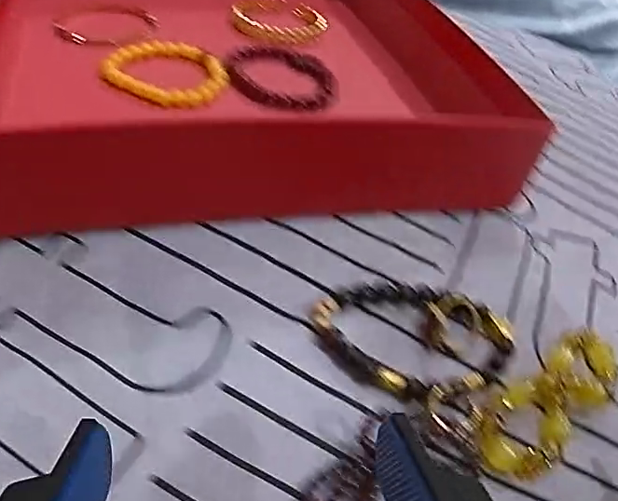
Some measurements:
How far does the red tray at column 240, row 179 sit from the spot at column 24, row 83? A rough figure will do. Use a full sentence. The distance separating the spot at column 24, row 83 and the red tray at column 240, row 179 is roughly 15 cm.
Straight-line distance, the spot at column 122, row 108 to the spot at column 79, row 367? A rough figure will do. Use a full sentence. Measured point to point, the spot at column 122, row 108 and the spot at column 79, row 367 are 14 cm apart.
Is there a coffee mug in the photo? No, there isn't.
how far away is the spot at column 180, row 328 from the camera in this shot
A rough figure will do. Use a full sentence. The depth of the spot at column 180, row 328 is 18 cm.
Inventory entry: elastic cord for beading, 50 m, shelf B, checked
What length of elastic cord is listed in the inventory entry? 50 m
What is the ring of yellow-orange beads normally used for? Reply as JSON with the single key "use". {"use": "worn around the wrist as jewelry"}
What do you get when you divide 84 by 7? Dividing 84 by 7 gives 12.
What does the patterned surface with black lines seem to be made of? Fabric
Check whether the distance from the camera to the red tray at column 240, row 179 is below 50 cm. Yes.
